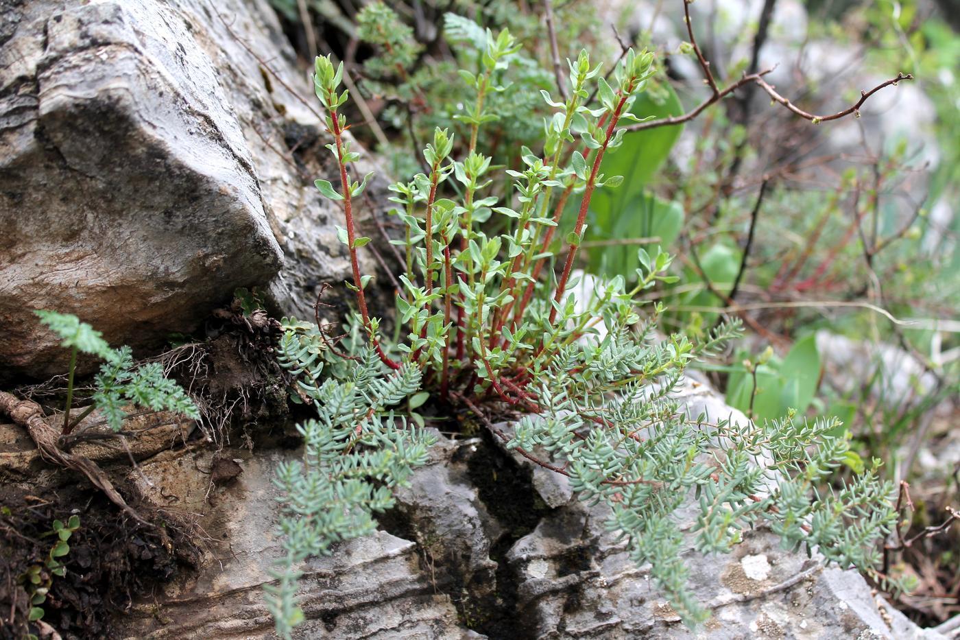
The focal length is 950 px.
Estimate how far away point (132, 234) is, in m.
0.31
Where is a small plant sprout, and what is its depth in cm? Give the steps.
Position in the image: (113, 378)
Edges: (36, 314), (198, 418)
Apparent size = √((198 - 36)² + (418 - 314)²) = 193 px
Actual size ≈ 5.9 cm
Depth = focal length × actual size / apparent size = 950 × 5.9 / 193 = 29.0 cm
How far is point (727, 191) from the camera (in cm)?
61.9
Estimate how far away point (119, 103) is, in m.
0.29
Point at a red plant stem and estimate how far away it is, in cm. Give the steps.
Position in the image: (352, 241)
Edges: (330, 112), (388, 366)
Apparent size = √((388 - 330)² + (366 - 112)²) = 261 px
Actual size ≈ 8.8 cm
Depth = focal length × actual size / apparent size = 950 × 8.8 / 261 = 32.0 cm
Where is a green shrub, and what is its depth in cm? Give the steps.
Position in the image: (544, 354)
Edges: (318, 186), (870, 566)
Apparent size = √((870 - 318)² + (566 - 186)²) = 670 px
Actual size ≈ 22.8 cm
Depth = focal length × actual size / apparent size = 950 × 22.8 / 670 = 32.3 cm
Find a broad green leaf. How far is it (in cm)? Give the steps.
Position in the image: (636, 156)
Edges: (592, 239), (673, 90)
Apparent size = √((673 - 592)² + (239 - 90)²) = 170 px
Actual size ≈ 8.9 cm
Depth = focal length × actual size / apparent size = 950 × 8.9 / 170 = 49.7 cm
